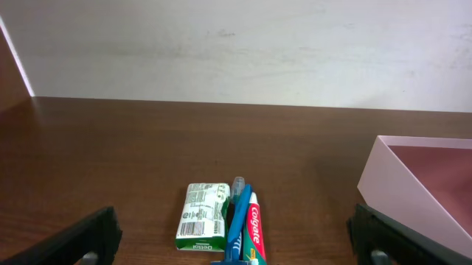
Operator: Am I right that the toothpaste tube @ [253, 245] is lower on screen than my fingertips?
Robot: yes
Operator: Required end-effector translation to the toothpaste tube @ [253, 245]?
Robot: right: 0.017 metres; down: 0.144 metres; forward: 0.103 metres
